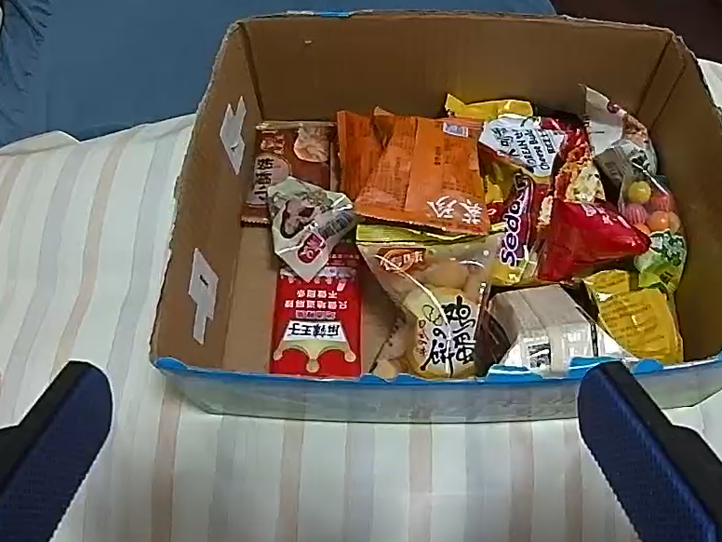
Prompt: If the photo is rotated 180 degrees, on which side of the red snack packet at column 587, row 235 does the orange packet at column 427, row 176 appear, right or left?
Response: Right

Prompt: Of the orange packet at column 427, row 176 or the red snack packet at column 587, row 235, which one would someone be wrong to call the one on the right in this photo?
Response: The orange packet

